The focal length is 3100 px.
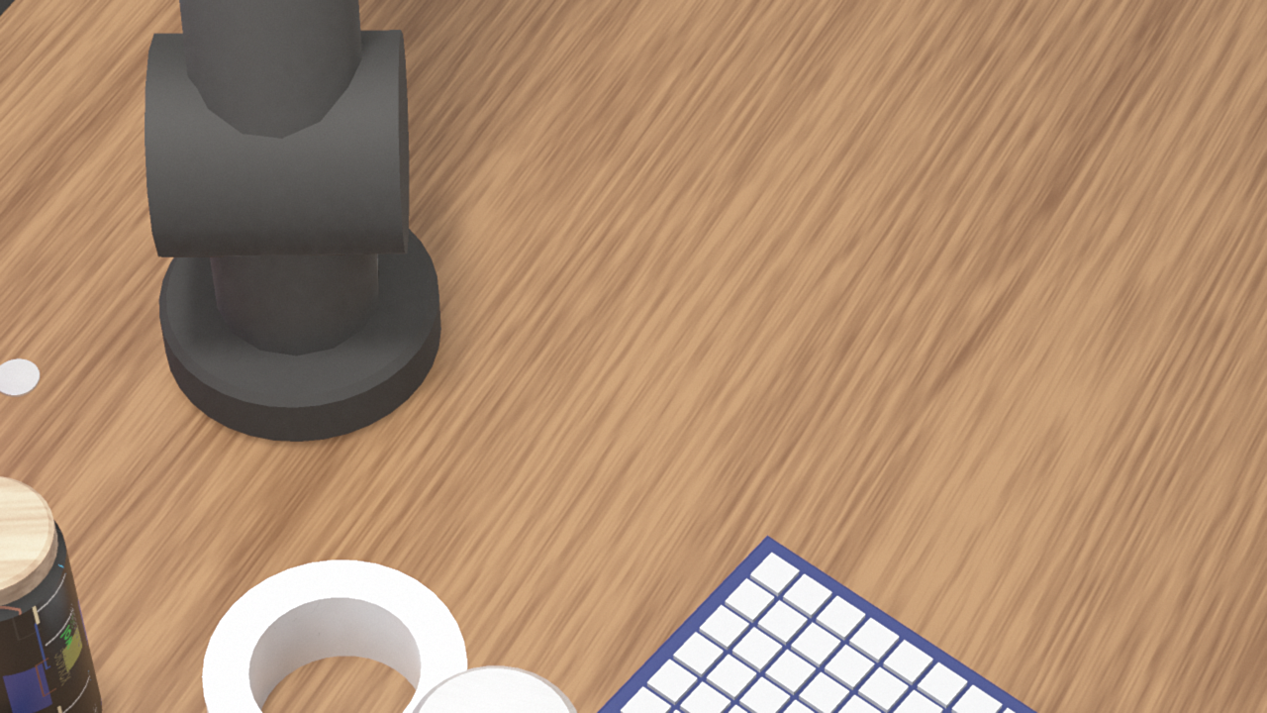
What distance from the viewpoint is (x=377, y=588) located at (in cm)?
138.4

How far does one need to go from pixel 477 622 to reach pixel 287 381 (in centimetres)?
15.0

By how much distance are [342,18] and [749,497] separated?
1.010 ft

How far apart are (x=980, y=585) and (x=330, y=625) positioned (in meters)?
0.304

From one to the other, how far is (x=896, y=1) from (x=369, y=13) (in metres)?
0.286

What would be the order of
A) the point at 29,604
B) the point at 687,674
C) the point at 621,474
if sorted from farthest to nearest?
1. the point at 621,474
2. the point at 687,674
3. the point at 29,604

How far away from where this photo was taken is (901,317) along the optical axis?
60.91 inches

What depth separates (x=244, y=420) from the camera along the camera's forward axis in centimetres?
148.3

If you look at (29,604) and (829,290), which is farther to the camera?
(829,290)

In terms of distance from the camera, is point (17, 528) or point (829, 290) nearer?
point (17, 528)

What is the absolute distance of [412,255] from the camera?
1523 mm

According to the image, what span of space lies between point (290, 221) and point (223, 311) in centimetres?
11.7

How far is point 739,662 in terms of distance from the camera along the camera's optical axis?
140.3cm

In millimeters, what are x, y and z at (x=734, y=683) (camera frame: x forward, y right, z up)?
(1392, 46, -147)

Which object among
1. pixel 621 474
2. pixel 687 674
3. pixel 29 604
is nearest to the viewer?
pixel 29 604

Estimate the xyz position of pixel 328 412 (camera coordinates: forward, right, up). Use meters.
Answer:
(1.476, -0.146, -0.027)

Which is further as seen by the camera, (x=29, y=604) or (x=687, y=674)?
(x=687, y=674)

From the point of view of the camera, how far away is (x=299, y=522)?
1.465 meters

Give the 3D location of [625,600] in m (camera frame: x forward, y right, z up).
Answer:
(1.440, -0.004, -0.113)

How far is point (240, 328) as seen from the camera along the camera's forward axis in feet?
4.865

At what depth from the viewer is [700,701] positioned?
1.386 meters

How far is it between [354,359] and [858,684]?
0.951 feet

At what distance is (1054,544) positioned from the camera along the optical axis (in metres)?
1.462
